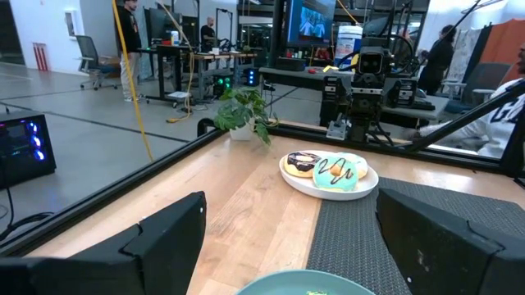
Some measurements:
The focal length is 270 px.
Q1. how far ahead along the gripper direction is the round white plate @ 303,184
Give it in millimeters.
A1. 325 mm.

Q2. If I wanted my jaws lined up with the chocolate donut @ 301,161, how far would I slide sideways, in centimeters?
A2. 6.3 cm right.

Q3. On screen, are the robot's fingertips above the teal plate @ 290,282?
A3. Yes.

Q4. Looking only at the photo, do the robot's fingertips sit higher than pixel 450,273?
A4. Yes.

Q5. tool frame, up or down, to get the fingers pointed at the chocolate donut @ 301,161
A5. Down.

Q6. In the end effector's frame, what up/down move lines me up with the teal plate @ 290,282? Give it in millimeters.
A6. 178 mm down.

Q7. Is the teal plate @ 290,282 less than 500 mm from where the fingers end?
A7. Yes.

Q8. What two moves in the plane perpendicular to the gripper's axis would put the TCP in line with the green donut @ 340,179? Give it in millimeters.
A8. 124 mm right and 157 mm down.

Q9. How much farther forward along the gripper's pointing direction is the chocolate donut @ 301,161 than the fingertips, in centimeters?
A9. 40.4 cm.

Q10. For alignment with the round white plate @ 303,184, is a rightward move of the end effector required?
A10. Yes.

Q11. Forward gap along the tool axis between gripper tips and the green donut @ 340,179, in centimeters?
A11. 33.4 cm.

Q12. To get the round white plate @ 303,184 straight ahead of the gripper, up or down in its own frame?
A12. Down.

